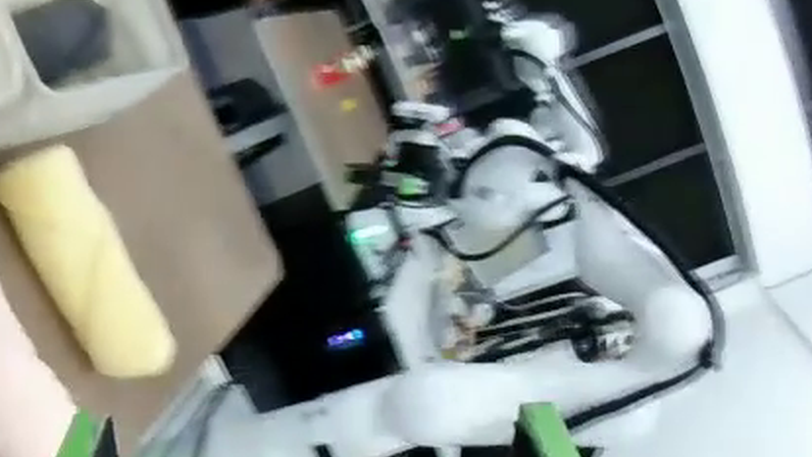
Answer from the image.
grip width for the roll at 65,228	7.8 centimeters
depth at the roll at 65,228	58.3 centimeters
